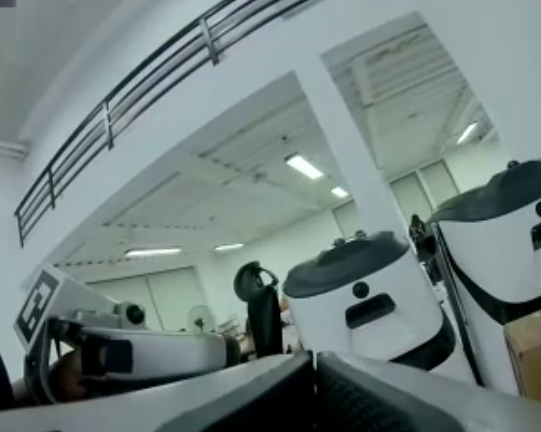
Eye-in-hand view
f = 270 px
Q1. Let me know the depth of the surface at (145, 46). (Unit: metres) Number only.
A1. 2.99

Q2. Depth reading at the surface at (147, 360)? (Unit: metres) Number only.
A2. 0.15

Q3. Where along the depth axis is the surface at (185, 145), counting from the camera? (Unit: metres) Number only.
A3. 2.41

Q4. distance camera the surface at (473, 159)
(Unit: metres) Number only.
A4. 4.48

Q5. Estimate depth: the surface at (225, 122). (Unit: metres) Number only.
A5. 2.29

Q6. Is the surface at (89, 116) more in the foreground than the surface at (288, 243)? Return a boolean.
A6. true

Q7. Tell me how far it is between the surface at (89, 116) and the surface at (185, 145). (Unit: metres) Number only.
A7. 1.88

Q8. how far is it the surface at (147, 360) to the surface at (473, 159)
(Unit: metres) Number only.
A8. 6.08

